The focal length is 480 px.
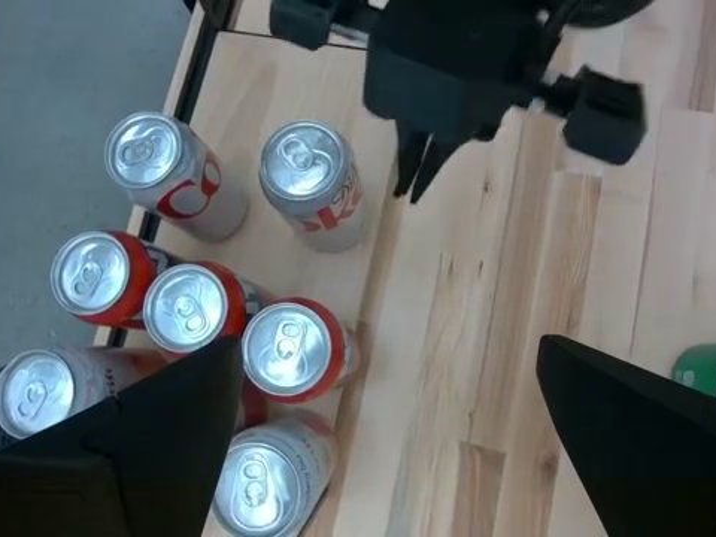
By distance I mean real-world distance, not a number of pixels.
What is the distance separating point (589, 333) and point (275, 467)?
0.993 feet

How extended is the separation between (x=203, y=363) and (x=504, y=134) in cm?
44.5

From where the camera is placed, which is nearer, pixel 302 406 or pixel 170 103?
pixel 302 406

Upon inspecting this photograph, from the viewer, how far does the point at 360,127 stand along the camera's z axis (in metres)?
0.439

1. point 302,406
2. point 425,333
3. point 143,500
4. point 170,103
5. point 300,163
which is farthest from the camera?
point 170,103

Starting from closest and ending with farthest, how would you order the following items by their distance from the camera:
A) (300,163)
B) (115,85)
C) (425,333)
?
(300,163), (425,333), (115,85)

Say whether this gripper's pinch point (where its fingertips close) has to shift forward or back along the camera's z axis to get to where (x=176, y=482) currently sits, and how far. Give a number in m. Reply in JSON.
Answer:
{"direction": "back", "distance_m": 0.036}

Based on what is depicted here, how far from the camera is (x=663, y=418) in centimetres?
7.1

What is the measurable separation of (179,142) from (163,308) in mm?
113

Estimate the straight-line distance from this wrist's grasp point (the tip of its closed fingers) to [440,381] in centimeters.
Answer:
34.2

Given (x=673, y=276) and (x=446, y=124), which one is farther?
(x=673, y=276)

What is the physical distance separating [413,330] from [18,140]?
5.225ft

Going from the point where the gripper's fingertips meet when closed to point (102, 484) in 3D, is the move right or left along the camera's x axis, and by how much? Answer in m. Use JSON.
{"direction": "left", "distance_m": 0.037}

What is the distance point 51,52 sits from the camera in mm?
1528

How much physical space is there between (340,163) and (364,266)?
0.407 ft

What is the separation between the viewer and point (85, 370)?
0.305 meters

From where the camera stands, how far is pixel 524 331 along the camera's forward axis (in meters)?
0.437

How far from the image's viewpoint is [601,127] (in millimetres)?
216

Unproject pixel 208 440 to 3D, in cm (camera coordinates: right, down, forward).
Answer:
(-2.7, 3.1, 8.6)

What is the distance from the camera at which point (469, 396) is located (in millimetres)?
430

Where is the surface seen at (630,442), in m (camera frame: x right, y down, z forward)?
(0.044, 0.028, 0.078)

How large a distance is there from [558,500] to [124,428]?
0.435 meters

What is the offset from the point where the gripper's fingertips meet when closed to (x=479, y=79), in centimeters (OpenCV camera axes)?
(3.5, -8.6, 6.1)

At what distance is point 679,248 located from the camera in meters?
0.439

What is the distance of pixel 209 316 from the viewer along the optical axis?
11.64 inches

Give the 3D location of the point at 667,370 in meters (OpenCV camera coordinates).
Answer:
(0.267, 0.088, 0.420)
